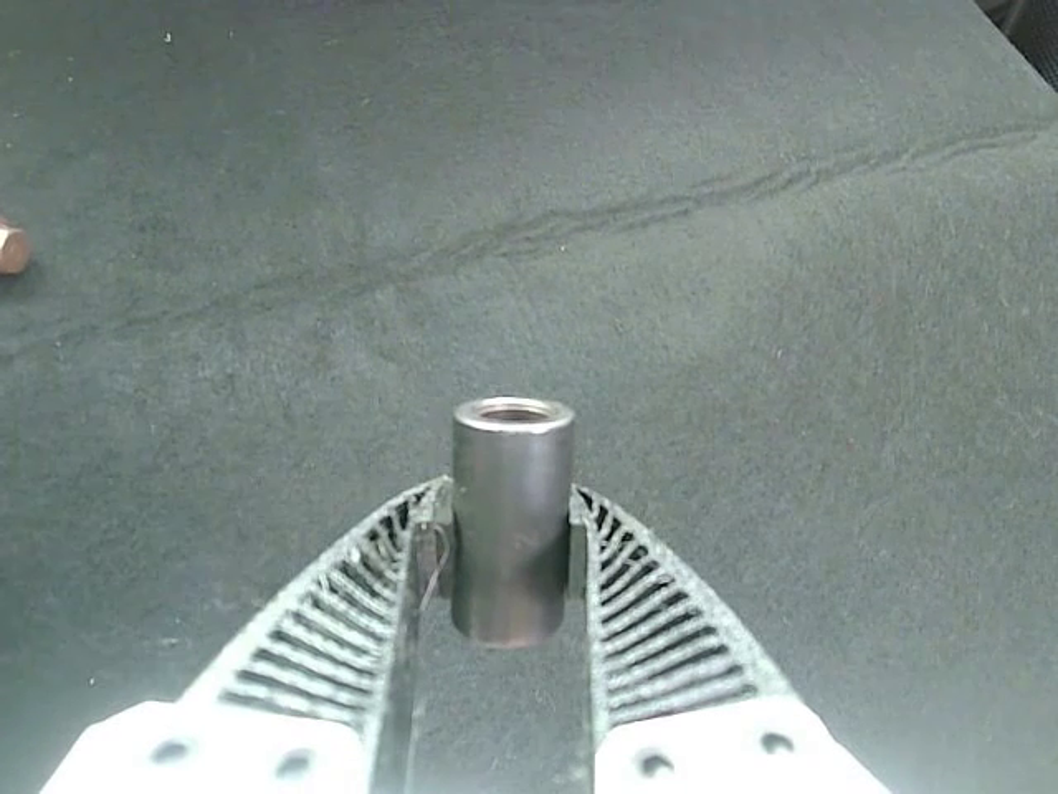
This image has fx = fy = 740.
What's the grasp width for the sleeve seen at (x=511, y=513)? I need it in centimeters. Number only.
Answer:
1.9
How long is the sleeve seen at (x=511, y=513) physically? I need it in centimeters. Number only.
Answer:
4.2
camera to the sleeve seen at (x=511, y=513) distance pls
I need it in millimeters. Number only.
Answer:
119
